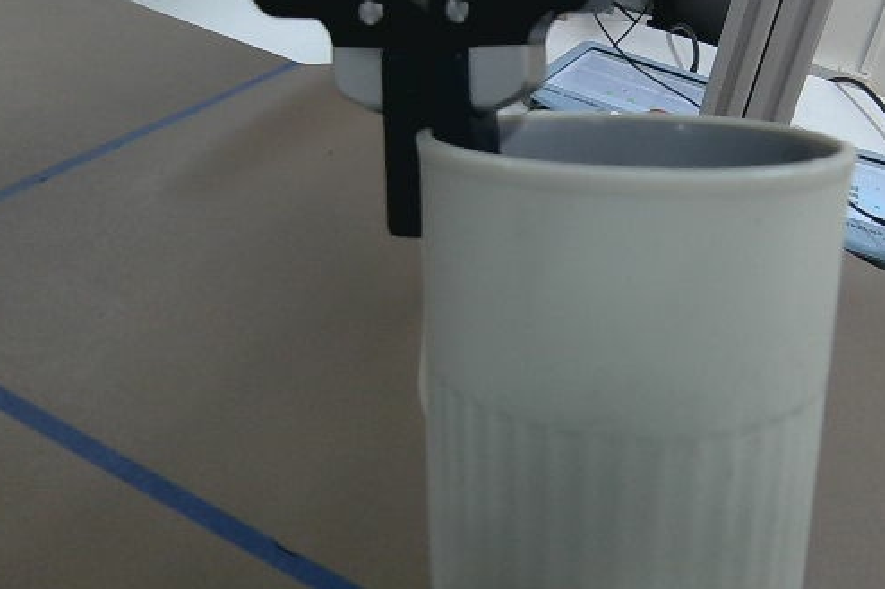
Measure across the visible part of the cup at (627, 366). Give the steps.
True size ≈ 8.2 cm
Endpoints: (425, 366), (828, 366)
Apparent size = 828 - 425 = 403 px
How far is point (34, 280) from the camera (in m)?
0.458
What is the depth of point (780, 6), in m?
0.540
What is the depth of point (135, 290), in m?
0.465
